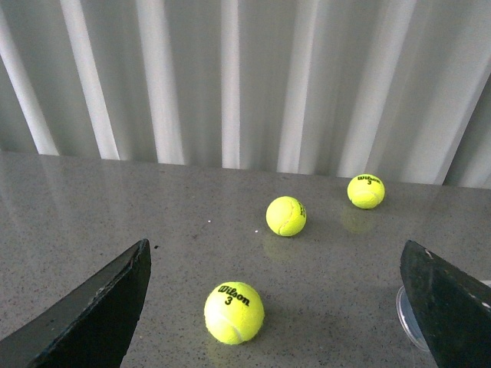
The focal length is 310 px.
Operator: how much to move the arm left or right and up or down so it lines up with the yellow ball at <234, 310>
Robot: Left 20 mm, then down 204 mm
Operator: At what distance from the camera does the yellow ball at <234, 310> appear?
Robot: Roughly 323 mm
